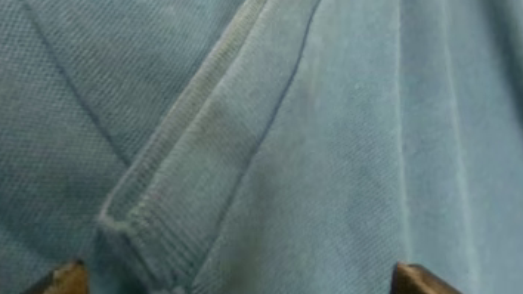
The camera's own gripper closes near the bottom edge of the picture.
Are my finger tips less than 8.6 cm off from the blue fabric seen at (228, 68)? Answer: Yes.
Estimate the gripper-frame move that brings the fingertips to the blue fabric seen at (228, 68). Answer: Left: 0.7 cm; up: 2.5 cm; forward: 5.8 cm.
